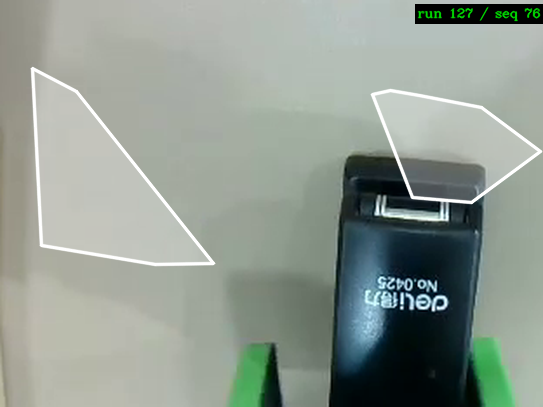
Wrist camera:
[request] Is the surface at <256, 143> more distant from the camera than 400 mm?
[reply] no
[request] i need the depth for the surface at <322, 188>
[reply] 150 mm
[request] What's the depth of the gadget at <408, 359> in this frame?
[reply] 118 mm
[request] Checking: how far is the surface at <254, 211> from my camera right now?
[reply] 157 mm
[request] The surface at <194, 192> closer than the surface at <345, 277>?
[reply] no
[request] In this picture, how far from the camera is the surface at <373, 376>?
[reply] 119 mm
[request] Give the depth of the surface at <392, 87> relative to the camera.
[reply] 136 mm
